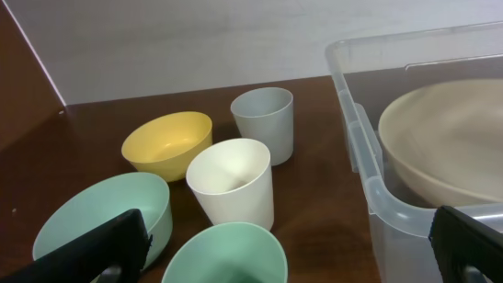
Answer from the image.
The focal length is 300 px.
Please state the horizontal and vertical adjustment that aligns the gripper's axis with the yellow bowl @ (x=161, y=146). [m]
left by 0.196 meters, then down by 0.161 meters
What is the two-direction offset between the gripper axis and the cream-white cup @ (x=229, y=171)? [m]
left by 0.065 meters, then down by 0.113 meters
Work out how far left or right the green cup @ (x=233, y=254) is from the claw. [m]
left by 0.042 meters
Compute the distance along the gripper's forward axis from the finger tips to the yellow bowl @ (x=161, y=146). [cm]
30.9 centimeters
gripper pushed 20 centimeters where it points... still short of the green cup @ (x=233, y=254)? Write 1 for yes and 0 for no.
0
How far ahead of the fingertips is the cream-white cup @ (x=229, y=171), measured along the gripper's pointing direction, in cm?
18.3 centimeters
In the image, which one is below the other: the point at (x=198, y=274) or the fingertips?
the point at (x=198, y=274)
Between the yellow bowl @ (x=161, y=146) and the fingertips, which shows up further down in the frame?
the fingertips
